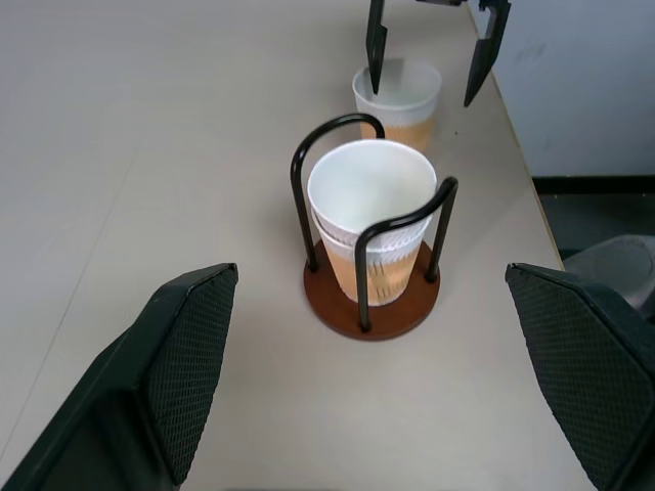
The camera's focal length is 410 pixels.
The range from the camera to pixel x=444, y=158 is 0.383 m.
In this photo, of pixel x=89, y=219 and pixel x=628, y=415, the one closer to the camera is pixel x=628, y=415.
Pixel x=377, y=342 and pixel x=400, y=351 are 0.018 m apart.
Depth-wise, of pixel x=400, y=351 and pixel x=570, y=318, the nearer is pixel x=570, y=318.
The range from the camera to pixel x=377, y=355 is 0.285 m.
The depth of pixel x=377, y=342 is 0.290 m.
